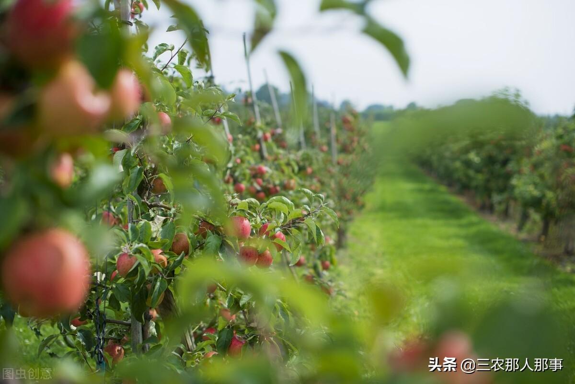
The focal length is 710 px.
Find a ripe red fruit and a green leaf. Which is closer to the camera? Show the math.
Ripe red fruit: at (72, 103), depth ≈ 71.3 cm
Green leaf: at (296, 87), depth ≈ 84.3 cm
Compare the depths: 71.3 < 84.3
Closer to the camera: ripe red fruit
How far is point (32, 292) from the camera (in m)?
0.733
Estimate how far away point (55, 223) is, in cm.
76.2
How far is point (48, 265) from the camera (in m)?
0.732
